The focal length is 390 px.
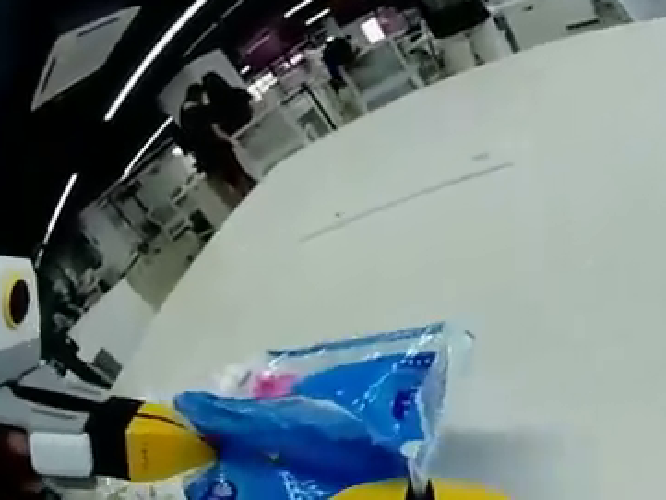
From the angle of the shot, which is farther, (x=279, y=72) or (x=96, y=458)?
(x=279, y=72)

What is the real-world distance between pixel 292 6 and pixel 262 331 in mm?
5754

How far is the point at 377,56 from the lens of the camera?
256.6cm

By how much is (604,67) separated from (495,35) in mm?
2240

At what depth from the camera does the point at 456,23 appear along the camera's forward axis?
2129 millimetres

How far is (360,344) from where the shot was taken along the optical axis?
0.567 feet

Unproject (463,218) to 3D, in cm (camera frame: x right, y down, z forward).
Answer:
(11.6, -3.0, 33.6)

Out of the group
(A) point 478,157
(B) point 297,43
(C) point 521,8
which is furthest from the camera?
(B) point 297,43

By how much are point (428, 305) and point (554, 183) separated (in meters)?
0.158

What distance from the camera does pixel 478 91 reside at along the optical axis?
651mm

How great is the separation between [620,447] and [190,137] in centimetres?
378.7

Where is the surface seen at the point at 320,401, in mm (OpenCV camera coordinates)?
(-6, 58, 144)

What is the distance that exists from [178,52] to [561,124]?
5955mm

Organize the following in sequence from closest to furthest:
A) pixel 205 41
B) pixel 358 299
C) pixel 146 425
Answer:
pixel 146 425 → pixel 358 299 → pixel 205 41

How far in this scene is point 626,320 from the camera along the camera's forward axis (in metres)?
0.161

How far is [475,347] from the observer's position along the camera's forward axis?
216 millimetres

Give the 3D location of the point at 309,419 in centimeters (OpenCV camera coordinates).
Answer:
(-1.1, 6.3, 13.7)

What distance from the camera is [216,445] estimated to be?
16.5cm

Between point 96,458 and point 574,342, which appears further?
point 574,342

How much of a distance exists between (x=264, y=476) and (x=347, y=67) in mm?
2812

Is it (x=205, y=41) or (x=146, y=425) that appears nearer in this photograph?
(x=146, y=425)

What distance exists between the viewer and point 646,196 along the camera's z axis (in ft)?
0.707

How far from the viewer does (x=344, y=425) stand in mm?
129
